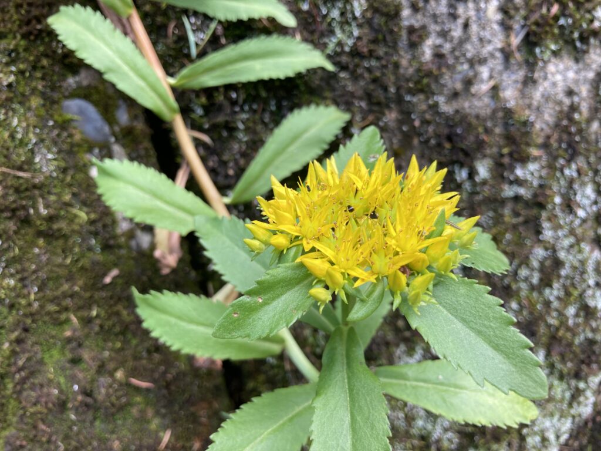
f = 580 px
Physically, the yellow flower cluster is about 5 centimetres in length.
The distance from the camera to the plant stem at column 178, row 121 is 19 centimetres.
The 3D distance between the wet rock at column 88, row 120 and the plant stem at column 178, row 121 comes to 3 centimetres.
